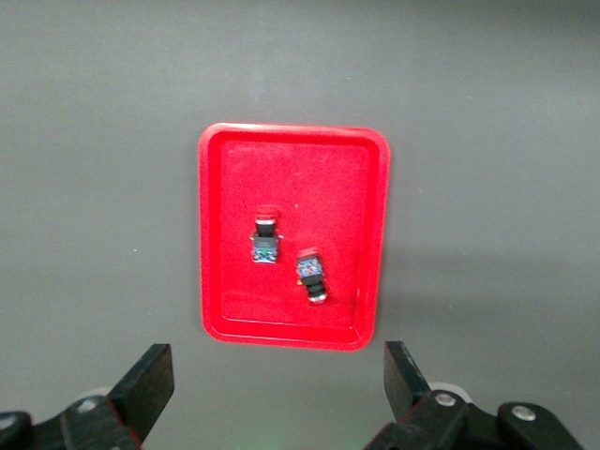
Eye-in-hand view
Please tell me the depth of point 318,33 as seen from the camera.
about 49.2 centimetres
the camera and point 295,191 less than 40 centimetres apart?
no
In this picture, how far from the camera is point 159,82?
about 52.0 centimetres
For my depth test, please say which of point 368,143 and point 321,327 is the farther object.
point 321,327
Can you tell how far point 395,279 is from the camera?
about 56.0 centimetres
